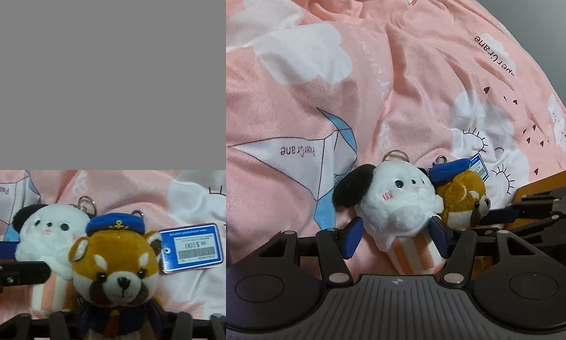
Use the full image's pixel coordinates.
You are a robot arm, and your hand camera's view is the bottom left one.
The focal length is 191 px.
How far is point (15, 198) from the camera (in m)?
0.20
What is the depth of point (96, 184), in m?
0.20
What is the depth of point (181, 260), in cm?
17.2
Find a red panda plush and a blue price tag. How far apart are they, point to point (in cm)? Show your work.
Red panda plush: pixel (117, 269), depth ≈ 11.4 cm
Blue price tag: pixel (191, 248), depth ≈ 17.1 cm
Offset across the image ≈ 7.0 cm
Depth offset = 17.1 - 11.4 = 5.7 cm
Distance = √(offset across the image² + depth offset²) = √(7.0² + 5.7²) = 9.0 cm
